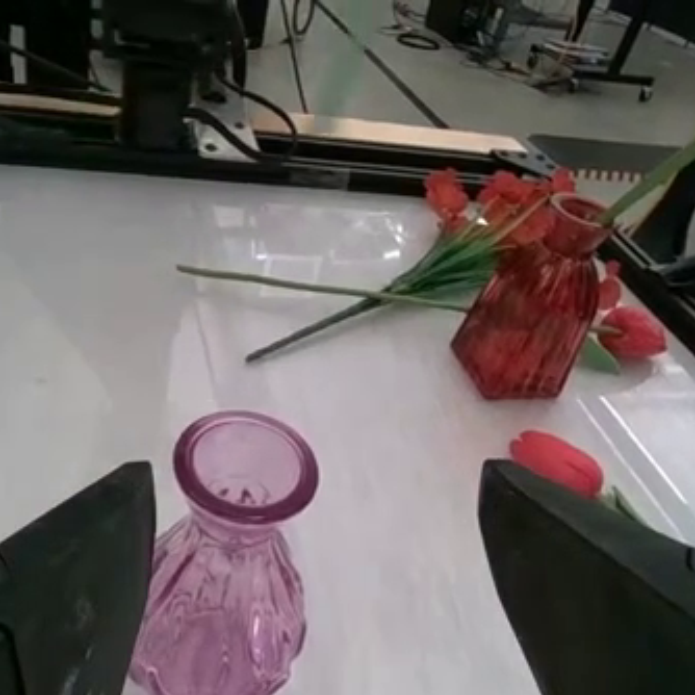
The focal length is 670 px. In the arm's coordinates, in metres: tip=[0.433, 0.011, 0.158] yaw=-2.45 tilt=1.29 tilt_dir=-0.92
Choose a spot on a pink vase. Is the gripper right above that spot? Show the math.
Pink vase: pixel (232, 562)
Going straight down, the gripper lands: below the image
Gap right in the image ≈ -0.007 m
Gap up in the image ≈ 0.041 m
Image right, in the arm's axes = (cos(yaw), sin(yaw)) = (cos(-2.45), sin(-2.45)) = (-0.770, -0.638)
Image up, in the arm's axes = (-sin(yaw), cos(yaw)) = (0.638, -0.770)
Move = gap right × image right + gap up × image up = -0.007 × (-0.770, -0.638) + 0.041 × (0.638, -0.770) = (0.032, -0.027) m
Goal = tip + move = (0.433, 0.011) + (0.032, -0.027) = (0.465, -0.016) m
Length of the move = √(0.032² + (-0.027)²) = 0.042 m
Lined up (within 0.02 m)? 0.042 ≥ 0.02, so no
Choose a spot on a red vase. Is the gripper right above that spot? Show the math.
Red vase: pixel (537, 313)
Going straight down, the gripper lands: below the image
Gap right in the image ≈ 0.159 m
Gap up in the image ≈ 0.239 m
Image right, in the arm's axes = (cos(yaw), sin(yaw)) = (cos(-2.45), sin(-2.45)) = (-0.770, -0.638)
Image up, in the arm's axes = (-sin(yaw), cos(yaw)) = (0.638, -0.770)
Move = gap right × image right + gap up × image up = 0.159 × (-0.770, -0.638) + 0.239 × (0.638, -0.770) = (0.030, -0.285) m
Goal = tip + move = (0.433, 0.011) + (0.030, -0.285) = (0.463, -0.274) m
Length of the move = √(0.030² + (-0.285)²) = 0.287 m
Lined up (within 0.02 m)? 0.287 ≥ 0.02, so no
